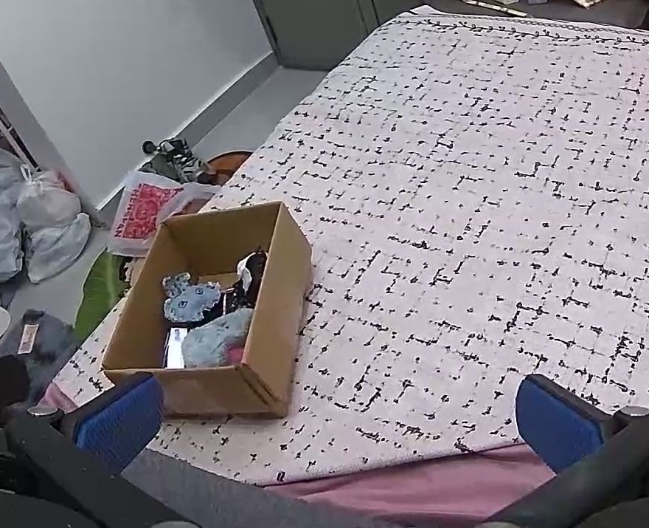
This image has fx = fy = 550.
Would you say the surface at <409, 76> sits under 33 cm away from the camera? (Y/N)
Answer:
N
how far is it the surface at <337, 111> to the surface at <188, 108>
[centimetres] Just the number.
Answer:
112.9
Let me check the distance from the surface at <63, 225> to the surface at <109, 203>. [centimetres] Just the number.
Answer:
16.3
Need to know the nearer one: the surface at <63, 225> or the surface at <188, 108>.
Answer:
surface at <63, 225>
